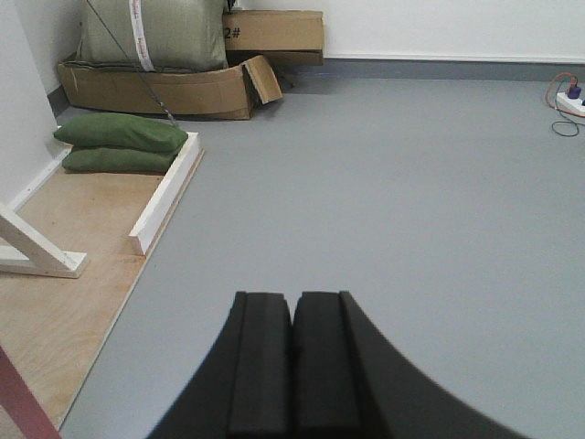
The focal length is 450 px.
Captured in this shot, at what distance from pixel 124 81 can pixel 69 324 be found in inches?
51.11

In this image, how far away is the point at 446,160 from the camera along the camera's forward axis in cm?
190.2

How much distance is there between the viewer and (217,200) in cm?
171.2

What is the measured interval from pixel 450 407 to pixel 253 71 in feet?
7.160

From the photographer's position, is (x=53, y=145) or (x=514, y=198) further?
(x=53, y=145)

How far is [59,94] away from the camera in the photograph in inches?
90.62

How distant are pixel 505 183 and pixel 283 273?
970 mm

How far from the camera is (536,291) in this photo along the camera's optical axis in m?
1.326

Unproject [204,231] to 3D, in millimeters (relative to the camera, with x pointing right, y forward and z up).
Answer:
(-299, 1570, -91)

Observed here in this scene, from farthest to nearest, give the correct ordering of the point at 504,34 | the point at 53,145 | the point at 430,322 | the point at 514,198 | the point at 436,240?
the point at 504,34, the point at 53,145, the point at 514,198, the point at 436,240, the point at 430,322

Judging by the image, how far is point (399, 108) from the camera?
2.302 meters

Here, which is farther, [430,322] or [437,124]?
[437,124]

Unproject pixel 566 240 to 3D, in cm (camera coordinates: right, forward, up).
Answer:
(90.4, 149.8, -11.2)

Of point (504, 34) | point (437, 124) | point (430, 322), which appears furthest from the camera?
point (504, 34)

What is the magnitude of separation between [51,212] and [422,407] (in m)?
1.808

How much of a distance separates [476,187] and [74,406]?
1493 millimetres

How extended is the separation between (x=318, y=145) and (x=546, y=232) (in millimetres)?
952

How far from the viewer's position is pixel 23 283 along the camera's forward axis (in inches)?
54.49

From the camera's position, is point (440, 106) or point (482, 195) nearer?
point (482, 195)

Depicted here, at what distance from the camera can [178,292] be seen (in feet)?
4.435

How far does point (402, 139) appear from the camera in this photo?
2050 millimetres

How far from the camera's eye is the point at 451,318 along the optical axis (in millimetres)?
1252

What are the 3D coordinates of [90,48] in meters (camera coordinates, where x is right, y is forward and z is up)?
(-0.896, 2.042, 0.706)
